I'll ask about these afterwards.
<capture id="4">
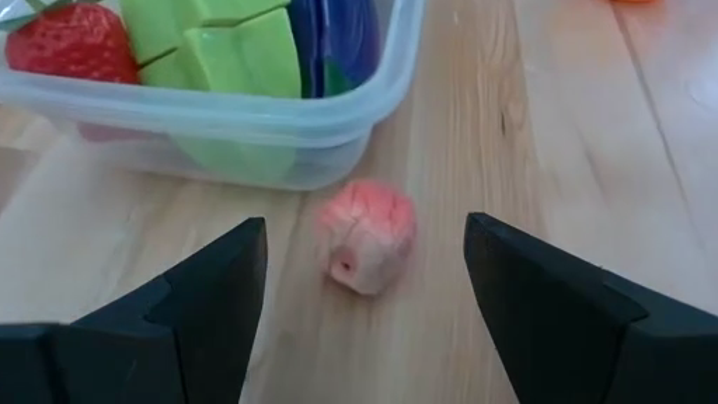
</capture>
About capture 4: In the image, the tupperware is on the left.
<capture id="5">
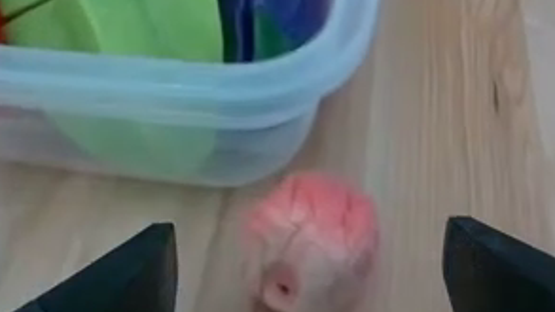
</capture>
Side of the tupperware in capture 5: left.
